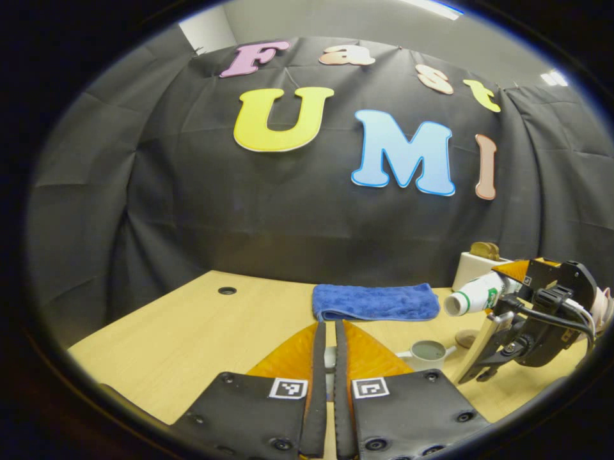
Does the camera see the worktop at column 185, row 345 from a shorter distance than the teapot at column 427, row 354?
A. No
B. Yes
A
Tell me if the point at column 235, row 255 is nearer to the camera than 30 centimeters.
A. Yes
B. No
B
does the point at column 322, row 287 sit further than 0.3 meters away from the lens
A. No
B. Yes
B
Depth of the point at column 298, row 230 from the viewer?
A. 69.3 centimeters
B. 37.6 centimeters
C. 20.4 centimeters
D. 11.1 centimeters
A
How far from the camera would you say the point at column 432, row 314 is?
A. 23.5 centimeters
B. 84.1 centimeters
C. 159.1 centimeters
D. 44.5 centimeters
D
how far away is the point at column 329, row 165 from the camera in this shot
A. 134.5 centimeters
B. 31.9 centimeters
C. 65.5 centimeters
C
